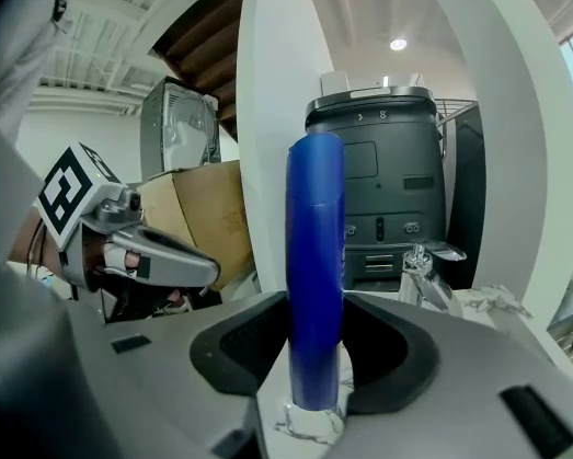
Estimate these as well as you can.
> What's the depth to the tall blue bottle located at (313, 255)?
(A) 11 cm
(B) 16 cm
(C) 7 cm
(C) 7 cm
> Tell me if the point at (240, 104) is beyond 100 cm from the camera.
(A) Yes
(B) No
(B) No
> Estimate how far from the lens the point at (308, 152) is.
(A) 11 cm
(B) 4 cm
(C) 7 cm
(D) 18 cm
(C) 7 cm
> The point at (402, 146) or the point at (233, 128), which one's closer?
(A) the point at (233, 128)
(B) the point at (402, 146)
(B) the point at (402, 146)
> depth of the point at (211, 84)
(A) 102 cm
(B) 69 cm
(C) 153 cm
(C) 153 cm
